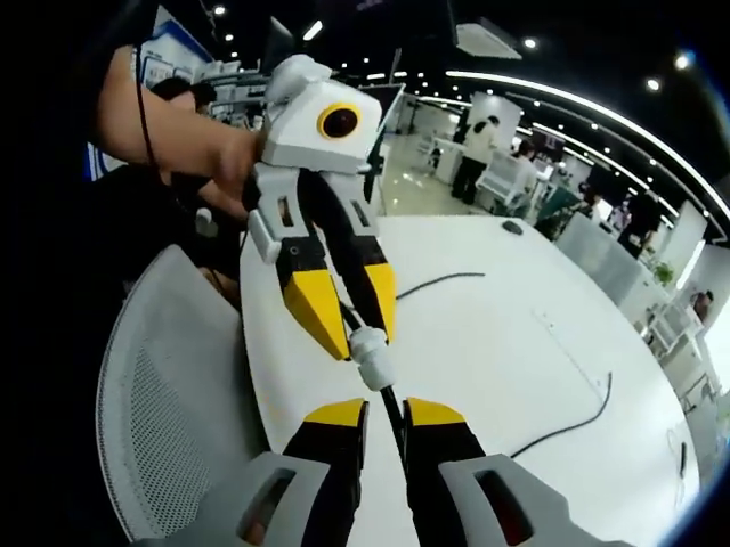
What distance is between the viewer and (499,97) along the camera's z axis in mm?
3837

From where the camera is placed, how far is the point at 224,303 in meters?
0.322

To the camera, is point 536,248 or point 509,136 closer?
point 536,248

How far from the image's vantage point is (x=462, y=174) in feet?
10.431

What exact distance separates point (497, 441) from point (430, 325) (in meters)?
0.228

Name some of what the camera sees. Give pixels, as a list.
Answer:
- cable (390, 408)

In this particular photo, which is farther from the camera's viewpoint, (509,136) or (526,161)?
(509,136)

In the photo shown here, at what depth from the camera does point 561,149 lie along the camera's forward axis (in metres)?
2.242

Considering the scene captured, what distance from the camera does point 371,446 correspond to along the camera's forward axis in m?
0.240

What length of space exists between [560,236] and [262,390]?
1244 millimetres

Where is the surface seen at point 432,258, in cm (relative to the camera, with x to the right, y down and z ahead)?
(13.8, -6.1, 57.3)

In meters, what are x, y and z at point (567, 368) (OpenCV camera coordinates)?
(0.408, 0.182, 0.370)

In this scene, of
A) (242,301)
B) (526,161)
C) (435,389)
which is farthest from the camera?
(526,161)

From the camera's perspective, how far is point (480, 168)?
9.337ft

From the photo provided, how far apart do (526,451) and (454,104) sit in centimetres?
668.3

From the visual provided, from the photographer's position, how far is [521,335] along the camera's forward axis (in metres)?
0.425

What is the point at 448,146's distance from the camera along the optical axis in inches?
136.83

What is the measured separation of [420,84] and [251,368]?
6.772m
